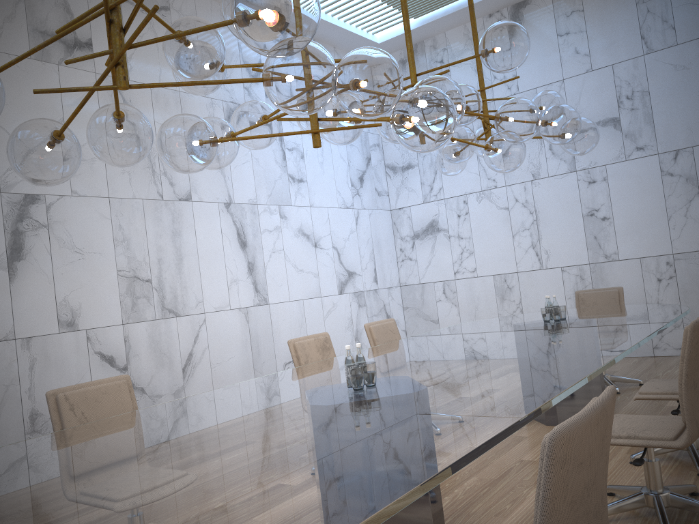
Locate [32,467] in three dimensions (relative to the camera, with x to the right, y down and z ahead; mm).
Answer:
(-1144, 742, 2183)

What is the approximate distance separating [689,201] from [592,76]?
80.2 inches

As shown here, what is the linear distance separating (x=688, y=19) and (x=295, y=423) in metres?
7.35

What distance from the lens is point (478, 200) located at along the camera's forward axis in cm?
897

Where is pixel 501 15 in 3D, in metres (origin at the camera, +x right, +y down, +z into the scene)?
(2.16, -3.52, 8.62)

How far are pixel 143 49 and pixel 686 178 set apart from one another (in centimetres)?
645

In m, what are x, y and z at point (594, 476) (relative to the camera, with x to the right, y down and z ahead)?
(0.60, 0.52, 1.47)

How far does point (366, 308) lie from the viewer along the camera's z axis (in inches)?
356

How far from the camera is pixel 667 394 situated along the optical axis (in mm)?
3730

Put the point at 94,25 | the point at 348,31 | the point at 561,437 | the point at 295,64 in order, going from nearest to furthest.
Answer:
1. the point at 561,437
2. the point at 295,64
3. the point at 94,25
4. the point at 348,31

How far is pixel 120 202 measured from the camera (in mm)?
6025

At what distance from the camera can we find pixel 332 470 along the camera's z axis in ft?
5.59

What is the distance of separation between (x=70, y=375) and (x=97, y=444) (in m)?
3.33

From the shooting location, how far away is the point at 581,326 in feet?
14.8

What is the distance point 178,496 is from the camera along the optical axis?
1.64m

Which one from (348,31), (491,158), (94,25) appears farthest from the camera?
(348,31)

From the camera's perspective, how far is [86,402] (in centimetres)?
329

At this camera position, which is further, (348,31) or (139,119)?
(348,31)

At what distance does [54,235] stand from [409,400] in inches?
165

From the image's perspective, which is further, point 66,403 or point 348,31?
point 348,31

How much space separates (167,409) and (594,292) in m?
4.93

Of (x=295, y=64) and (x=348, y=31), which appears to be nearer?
(x=295, y=64)

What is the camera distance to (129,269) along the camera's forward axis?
6.01m
